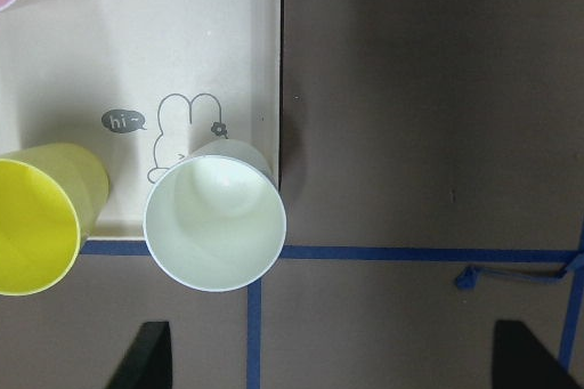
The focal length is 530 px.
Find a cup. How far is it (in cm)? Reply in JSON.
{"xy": [15, 213], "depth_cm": 32.9}
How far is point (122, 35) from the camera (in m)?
0.34
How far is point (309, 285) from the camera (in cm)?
38.8
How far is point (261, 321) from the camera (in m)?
0.39
